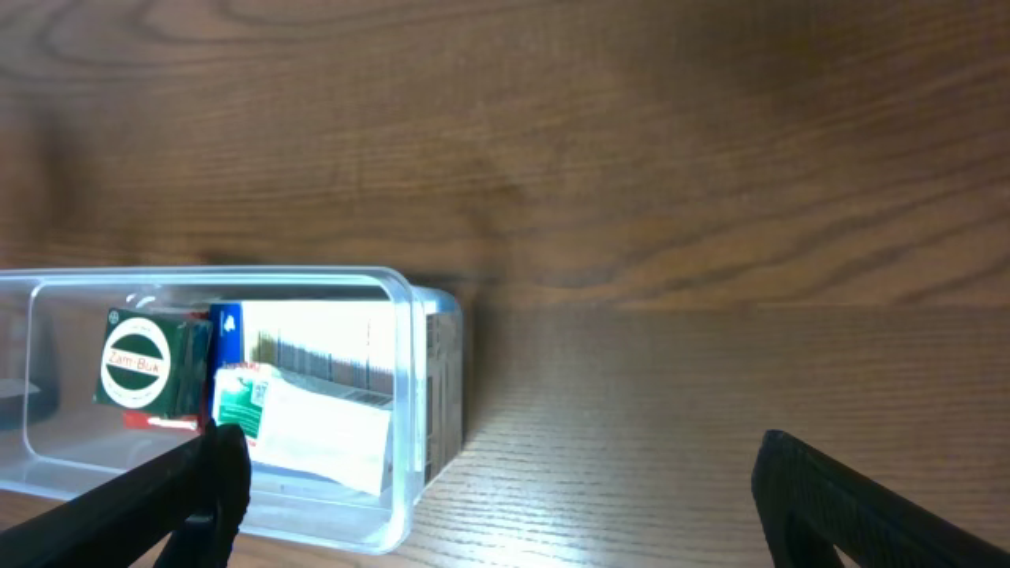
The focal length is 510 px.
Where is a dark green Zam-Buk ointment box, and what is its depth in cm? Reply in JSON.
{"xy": [152, 373], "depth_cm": 31.7}
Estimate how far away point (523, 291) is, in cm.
31.6
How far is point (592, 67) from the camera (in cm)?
30.8
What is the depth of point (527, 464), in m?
0.311
